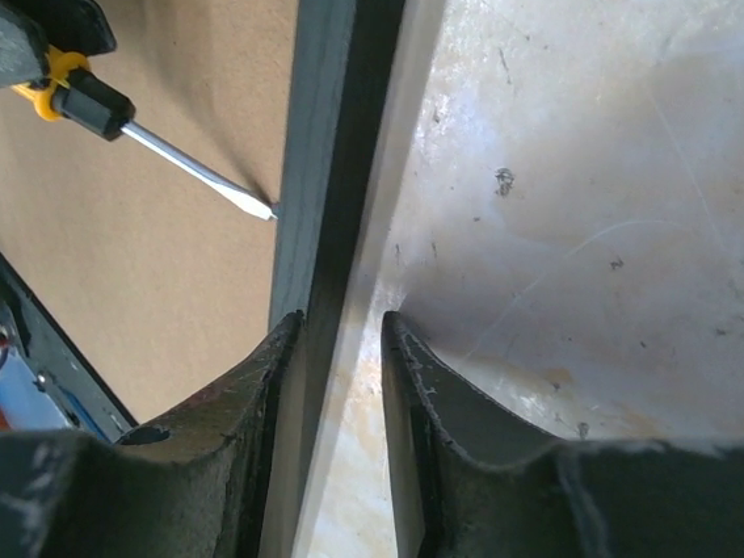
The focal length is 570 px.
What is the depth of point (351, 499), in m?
0.21
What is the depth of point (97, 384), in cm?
36.0
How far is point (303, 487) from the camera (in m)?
0.23
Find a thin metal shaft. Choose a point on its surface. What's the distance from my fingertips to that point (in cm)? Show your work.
Where the fingertips would meet: pixel (344, 325), depth ≈ 14.9 cm
Thin metal shaft: pixel (222, 184), depth ≈ 15.7 cm
Ahead = object depth − fingertip depth = 15.7 − 14.9 = 0.8 cm
Right of the fingertips ≈ -3.4 cm
Down from the fingertips ≈ -3.8 cm
Total distance = √(ahead² + right² + down²) = √(0.8² + (-3.4)² + (-3.8)²) = 5.2 cm
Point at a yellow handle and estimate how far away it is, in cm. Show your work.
Location: (63, 62)
Edges: (34, 105), (81, 56)
Size in the image = √((81 − 34)² + (105 − 56)²) = 68 px
Actual size ≈ 1.8 cm
Depth = focal length × actual size ÷ size in the image = 570 × 1.8 ÷ 68 = 15.1 cm
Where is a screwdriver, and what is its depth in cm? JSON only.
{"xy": [71, 95], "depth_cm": 14.4}
